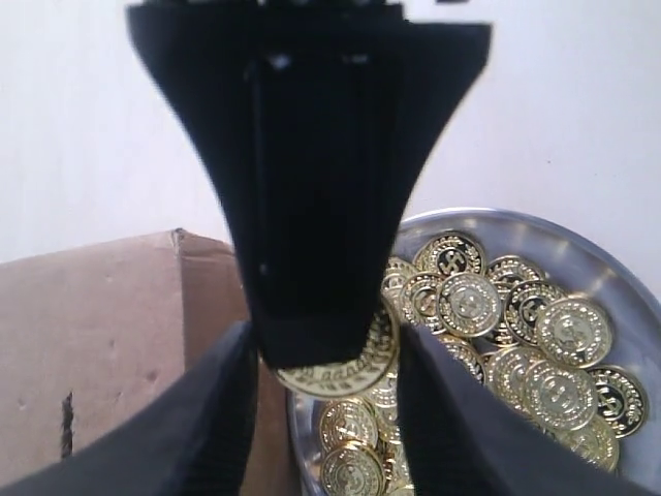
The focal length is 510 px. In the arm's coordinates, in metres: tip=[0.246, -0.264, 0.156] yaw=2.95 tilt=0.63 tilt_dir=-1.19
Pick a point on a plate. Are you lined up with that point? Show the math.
Plate: at (574, 262)
Spot straight below the gripper: (335, 360)
Offset right in the picture ≈ 0.064 m
Offset up in the picture ≈ 0.036 m
Picture right, in the arm's axes = (cos(yaw), sin(yaw)) = (cos(2.95), sin(2.95)) = (-0.982, 0.190)
Picture up, in the arm's axes = (-sin(yaw), cos(yaw)) = (-0.190, -0.982)
Move = offset right × picture right + offset up × picture up = 0.064 × (-0.982, 0.190) + 0.036 × (-0.190, -0.982) = (-0.070, -0.023) m
Target = tip + move = (0.246, -0.264) + (-0.070, -0.023) = (0.176, -0.287) m
Distance to move = √((-0.070)² + (-0.023)²) = 0.074 m
Lined up (within 0.02 m)? 0.074 ≥ 0.02, so no
